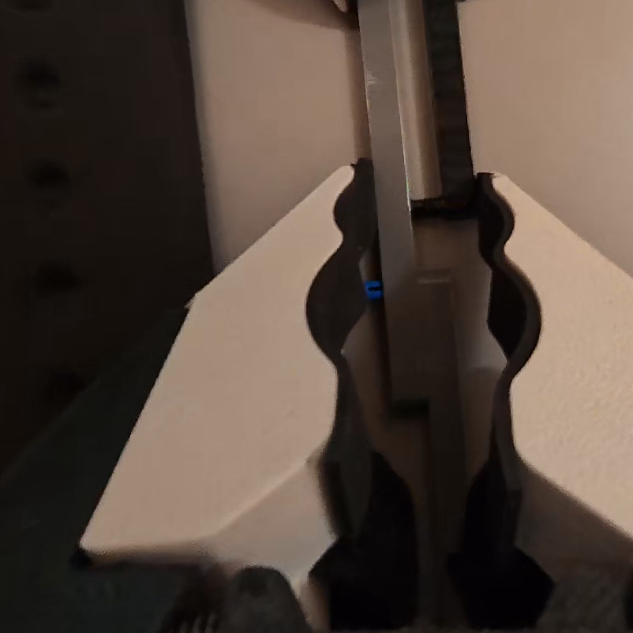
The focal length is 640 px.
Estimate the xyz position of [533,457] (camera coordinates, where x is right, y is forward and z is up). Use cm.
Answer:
(2.5, 7.1, -1.6)

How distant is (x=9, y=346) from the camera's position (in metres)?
0.146

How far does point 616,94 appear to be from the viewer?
14.1 centimetres

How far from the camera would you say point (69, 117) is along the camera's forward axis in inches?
5.62

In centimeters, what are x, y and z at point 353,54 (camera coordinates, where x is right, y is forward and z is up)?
(1.0, 15.2, 6.5)

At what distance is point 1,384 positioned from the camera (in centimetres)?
14.6

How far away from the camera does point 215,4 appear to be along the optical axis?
157 mm

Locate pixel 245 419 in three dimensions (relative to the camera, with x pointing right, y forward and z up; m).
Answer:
(-0.007, 0.082, -0.012)

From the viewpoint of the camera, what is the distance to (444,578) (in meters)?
0.152

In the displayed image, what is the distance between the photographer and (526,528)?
0.237ft

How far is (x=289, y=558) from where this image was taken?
0.075 metres

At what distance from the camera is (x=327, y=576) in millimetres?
154
